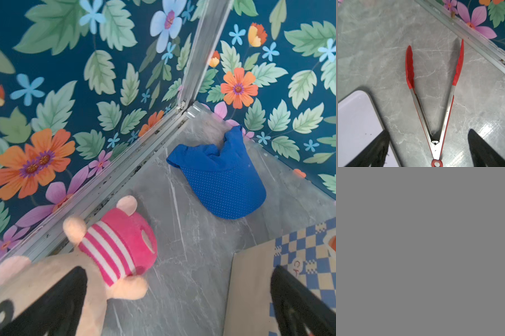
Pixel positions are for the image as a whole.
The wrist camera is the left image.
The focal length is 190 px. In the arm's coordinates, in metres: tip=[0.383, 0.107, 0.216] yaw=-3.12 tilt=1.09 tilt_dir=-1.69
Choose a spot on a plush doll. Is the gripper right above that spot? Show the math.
Plush doll: pixel (119, 247)
Spot straight below the gripper: (144, 296)
Error right in the picture ≈ -0.034 m
Error up in the picture ≈ 0.044 m
Picture right, in the arm's axes = (cos(yaw), sin(yaw)) = (cos(-3.12), sin(-3.12)) = (-1.000, -0.022)
Picture up, in the arm's axes = (-sin(yaw), cos(yaw)) = (0.022, -1.000)
Move = error right × picture right + error up × picture up = -0.034 × (-1.000, -0.022) + 0.044 × (0.022, -1.000) = (0.035, -0.043) m
Goal = tip + move = (0.383, 0.107) + (0.035, -0.043) = (0.418, 0.064) m
Length of the move = √(0.035² + (-0.043)²) = 0.055 m
Lined up (within 0.02 m)? 0.055 ≥ 0.02, so no
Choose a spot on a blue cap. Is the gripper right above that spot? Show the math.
Blue cap: pixel (224, 179)
Spot straight below the gripper: (144, 296)
Error right in the picture ≈ 0.135 m
Error up in the picture ≈ 0.173 m
Picture right, in the arm's axes = (cos(yaw), sin(yaw)) = (cos(-3.12), sin(-3.12)) = (-1.000, -0.022)
Picture up, in the arm's axes = (-sin(yaw), cos(yaw)) = (0.022, -1.000)
Move = error right × picture right + error up × picture up = 0.135 × (-1.000, -0.022) + 0.173 × (0.022, -1.000) = (-0.131, -0.176) m
Goal = tip + move = (0.383, 0.107) + (-0.131, -0.176) = (0.252, -0.069) m
Length of the move = √((-0.131)² + (-0.176)²) = 0.219 m
Lined up (within 0.02 m)? 0.219 ≥ 0.02, so no
